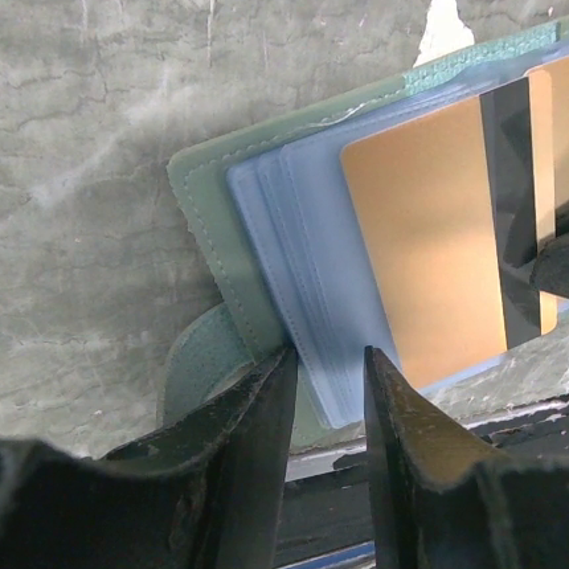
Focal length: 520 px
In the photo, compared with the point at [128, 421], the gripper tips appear higher.
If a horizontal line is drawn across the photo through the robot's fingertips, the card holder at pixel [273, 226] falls above it.
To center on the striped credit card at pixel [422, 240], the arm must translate right.
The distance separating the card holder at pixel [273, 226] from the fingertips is 5cm.
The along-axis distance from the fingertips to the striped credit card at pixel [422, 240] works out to 2cm.
